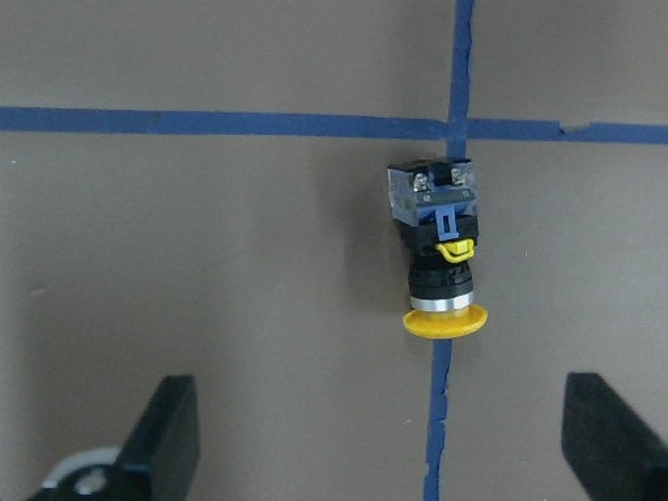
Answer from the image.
> Is the surface at 35,399 in excess of 7 inches from the lens? Return a boolean.
True
> Which sits closer to the camera, the surface at 520,440 or the surface at 432,26, in this frame?
surface at 432,26
> How far back from the lens is the surface at 339,427 in inches? Round it.
12
> What depth would a depth sensor at the camera report for the surface at 392,160 in inches? Round it.
11
> From the surface at 35,399, how far is the surface at 339,427 in inches? Round it.
6
> Is distance camera to the surface at 164,325 smaller than 20 inches? Return a boolean.
True
> What's the depth to the surface at 656,41 in inches? Round it.
12
> how far between the surface at 164,325 and the surface at 656,41
Use inches. Round it.
11
